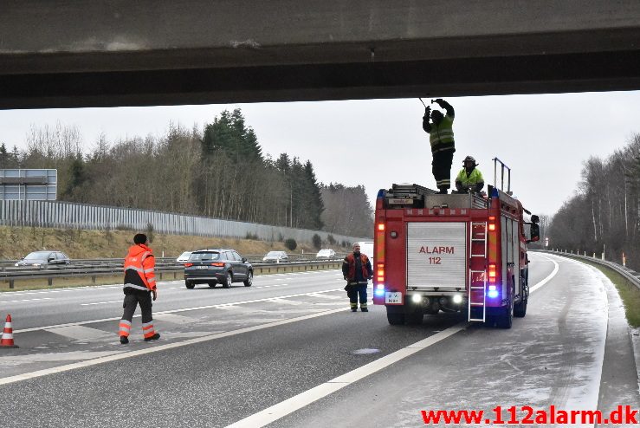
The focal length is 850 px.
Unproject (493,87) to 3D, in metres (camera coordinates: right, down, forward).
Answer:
(2.97, -2.18, 14.60)

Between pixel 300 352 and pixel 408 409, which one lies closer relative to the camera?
pixel 408 409

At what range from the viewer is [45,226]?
197ft

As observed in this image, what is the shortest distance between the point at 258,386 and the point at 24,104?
34.0 feet

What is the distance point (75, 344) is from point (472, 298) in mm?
6649

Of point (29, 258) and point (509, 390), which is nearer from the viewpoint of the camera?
point (509, 390)

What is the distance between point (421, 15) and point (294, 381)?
511 cm

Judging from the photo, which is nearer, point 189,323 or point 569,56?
point 569,56

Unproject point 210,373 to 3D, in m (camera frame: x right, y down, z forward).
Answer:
(-1.29, 1.89, 10.05)

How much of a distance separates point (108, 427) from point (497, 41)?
23.7 feet

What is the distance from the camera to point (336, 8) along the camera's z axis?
454 inches

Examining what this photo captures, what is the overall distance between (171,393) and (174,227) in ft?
227

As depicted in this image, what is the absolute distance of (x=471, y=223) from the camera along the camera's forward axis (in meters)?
15.0

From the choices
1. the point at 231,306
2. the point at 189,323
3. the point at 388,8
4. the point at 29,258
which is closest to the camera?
the point at 388,8

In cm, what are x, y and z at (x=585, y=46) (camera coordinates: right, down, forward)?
(362, -229, 1162)

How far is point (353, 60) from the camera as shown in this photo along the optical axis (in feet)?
41.0

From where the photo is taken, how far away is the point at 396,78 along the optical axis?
14.4 m

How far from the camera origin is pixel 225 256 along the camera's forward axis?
3525 cm

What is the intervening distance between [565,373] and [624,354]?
2189 mm

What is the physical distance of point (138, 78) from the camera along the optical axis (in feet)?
49.0

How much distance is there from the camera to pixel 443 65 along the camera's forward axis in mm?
13938

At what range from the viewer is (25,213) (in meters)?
58.5

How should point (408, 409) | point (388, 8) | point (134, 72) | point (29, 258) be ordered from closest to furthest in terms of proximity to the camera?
point (408, 409) < point (388, 8) < point (134, 72) < point (29, 258)
